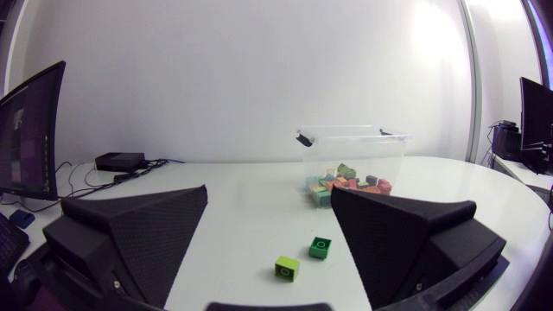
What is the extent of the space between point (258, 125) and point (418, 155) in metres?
0.88

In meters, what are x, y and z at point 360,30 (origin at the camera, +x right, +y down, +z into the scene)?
(0.419, -0.500, 0.716)

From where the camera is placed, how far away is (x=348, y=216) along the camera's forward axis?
83 millimetres

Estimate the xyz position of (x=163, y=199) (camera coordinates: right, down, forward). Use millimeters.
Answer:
(-40, 22, 64)

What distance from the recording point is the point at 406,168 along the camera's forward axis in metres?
0.65

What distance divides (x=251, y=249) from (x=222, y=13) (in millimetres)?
837

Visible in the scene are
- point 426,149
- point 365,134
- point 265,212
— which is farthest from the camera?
point 426,149

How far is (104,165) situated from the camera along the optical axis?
2.082 feet

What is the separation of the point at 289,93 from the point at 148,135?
2.147 ft

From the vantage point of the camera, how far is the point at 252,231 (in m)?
0.36

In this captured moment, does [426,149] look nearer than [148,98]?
No

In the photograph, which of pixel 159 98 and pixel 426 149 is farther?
pixel 426 149

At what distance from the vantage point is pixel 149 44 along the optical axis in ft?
2.27

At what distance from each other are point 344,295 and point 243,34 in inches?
33.57

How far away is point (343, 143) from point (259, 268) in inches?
11.24

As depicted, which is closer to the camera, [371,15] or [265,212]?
[265,212]

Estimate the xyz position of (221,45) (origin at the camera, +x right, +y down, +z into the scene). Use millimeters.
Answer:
(-191, -389, 716)

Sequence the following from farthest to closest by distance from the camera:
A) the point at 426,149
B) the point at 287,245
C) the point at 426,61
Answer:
the point at 426,149, the point at 426,61, the point at 287,245

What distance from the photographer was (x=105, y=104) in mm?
733

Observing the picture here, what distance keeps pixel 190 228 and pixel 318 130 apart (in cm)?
51.2

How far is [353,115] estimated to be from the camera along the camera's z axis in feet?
2.60

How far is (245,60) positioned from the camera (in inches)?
28.86

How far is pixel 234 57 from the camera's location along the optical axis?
0.73m
